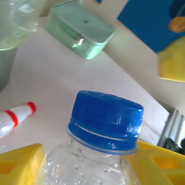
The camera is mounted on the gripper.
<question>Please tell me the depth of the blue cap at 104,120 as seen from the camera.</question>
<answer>around 5.6 centimeters</answer>
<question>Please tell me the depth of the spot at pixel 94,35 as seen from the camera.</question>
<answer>around 61.1 centimeters</answer>
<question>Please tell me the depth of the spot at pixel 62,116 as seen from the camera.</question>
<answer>around 42.8 centimeters</answer>
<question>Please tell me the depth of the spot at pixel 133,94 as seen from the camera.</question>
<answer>around 66.1 centimeters</answer>
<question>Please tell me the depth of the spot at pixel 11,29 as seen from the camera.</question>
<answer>around 21.4 centimeters</answer>
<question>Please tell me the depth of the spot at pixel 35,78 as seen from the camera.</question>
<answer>around 46.0 centimeters</answer>
